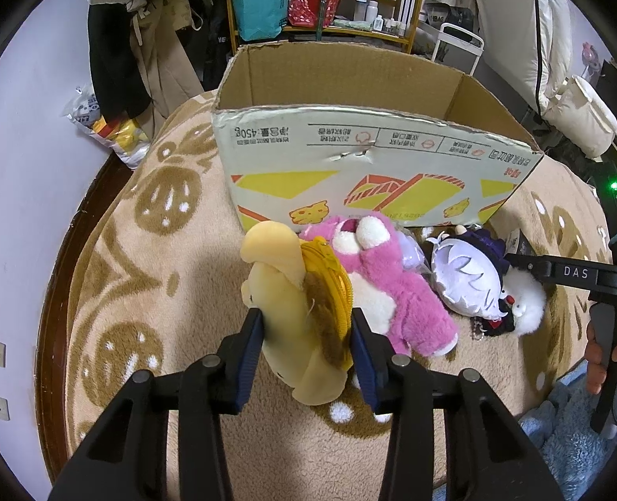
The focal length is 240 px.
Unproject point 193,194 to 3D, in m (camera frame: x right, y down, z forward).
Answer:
(-0.119, -0.059, 0.228)

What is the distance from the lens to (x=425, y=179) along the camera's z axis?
0.143 metres

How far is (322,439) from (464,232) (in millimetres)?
210

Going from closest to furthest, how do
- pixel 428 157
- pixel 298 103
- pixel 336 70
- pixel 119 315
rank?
pixel 428 157 < pixel 119 315 < pixel 336 70 < pixel 298 103

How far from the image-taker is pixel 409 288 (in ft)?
0.420

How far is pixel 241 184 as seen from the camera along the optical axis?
13.5 centimetres

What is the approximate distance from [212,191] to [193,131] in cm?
13.3

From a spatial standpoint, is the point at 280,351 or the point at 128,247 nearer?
the point at 280,351

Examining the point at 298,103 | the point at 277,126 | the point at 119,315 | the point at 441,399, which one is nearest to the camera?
the point at 441,399

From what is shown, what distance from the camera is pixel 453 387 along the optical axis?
0.063 meters

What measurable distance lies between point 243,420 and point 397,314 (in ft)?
0.415

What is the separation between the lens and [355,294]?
0.441ft

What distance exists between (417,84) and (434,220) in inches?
6.12

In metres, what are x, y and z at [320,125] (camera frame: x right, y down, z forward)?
(0.006, -0.058, 0.103)

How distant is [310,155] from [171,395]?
124mm

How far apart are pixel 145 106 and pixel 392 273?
952mm

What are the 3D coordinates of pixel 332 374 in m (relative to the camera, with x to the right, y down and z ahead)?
(0.012, 0.062, 0.110)

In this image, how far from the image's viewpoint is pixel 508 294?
0.482ft

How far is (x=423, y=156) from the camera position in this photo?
12.3cm

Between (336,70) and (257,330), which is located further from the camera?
(336,70)

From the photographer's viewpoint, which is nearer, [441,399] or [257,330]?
[441,399]

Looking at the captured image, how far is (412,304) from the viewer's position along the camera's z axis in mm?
124

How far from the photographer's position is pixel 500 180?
0.144 meters
